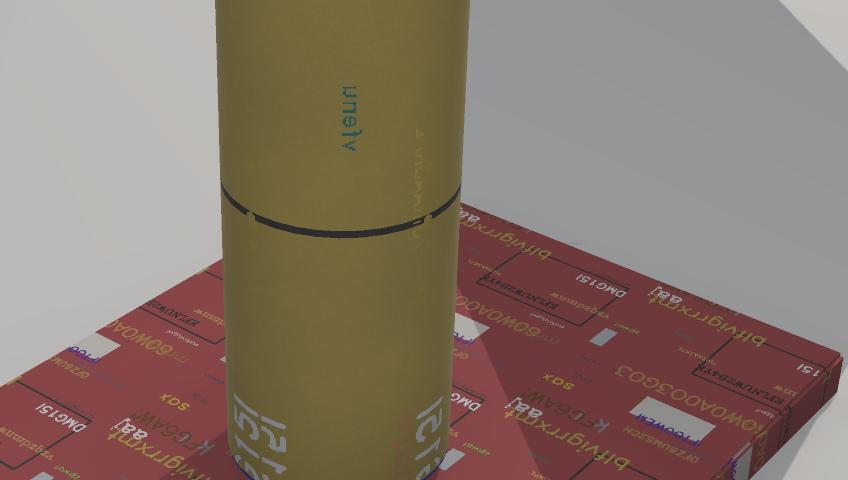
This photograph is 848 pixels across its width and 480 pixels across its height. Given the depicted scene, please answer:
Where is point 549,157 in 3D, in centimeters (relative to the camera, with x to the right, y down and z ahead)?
(4.1, -2.7, 59.8)

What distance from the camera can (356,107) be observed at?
36.3 centimetres

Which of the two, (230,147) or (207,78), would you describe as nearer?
(230,147)

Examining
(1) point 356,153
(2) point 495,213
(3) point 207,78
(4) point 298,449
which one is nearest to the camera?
(1) point 356,153

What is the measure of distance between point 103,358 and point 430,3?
159mm

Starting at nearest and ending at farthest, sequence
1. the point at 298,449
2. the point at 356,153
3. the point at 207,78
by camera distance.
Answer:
the point at 356,153, the point at 298,449, the point at 207,78

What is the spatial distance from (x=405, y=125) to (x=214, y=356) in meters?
0.13

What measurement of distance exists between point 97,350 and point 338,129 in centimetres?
13.6

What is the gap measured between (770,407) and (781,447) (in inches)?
0.51

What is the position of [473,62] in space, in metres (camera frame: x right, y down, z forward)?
(0.018, -0.064, 0.660)

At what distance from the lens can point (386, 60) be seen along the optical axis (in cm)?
35.9

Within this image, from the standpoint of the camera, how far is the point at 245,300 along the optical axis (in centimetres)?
39.6

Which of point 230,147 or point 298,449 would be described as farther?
point 298,449

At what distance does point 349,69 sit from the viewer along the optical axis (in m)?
0.36

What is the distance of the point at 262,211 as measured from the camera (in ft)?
1.25

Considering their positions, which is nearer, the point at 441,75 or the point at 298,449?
the point at 441,75

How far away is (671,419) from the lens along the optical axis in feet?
1.49

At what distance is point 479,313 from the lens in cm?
49.3

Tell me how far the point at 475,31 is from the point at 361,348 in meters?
0.31

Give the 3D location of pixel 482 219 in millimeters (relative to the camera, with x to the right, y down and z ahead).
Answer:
(17, -6, 537)

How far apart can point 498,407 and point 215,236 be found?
130mm

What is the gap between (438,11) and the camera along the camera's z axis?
36.1cm

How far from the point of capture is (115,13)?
688 mm
